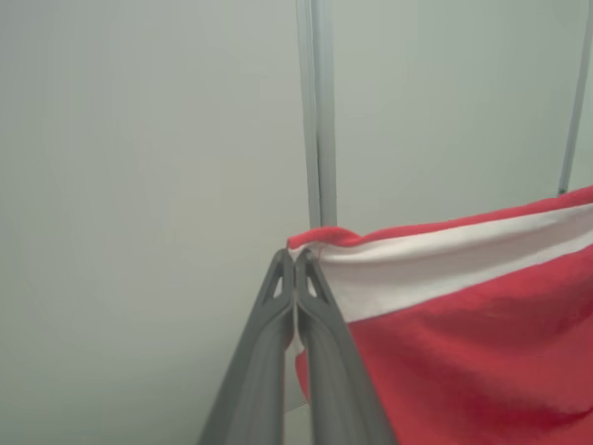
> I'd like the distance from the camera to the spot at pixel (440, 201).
Looks like 0.849 m.
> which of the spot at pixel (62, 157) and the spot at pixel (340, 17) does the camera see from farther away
That's the spot at pixel (340, 17).
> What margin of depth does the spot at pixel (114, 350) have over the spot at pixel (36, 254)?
The gap is 0.079 m.
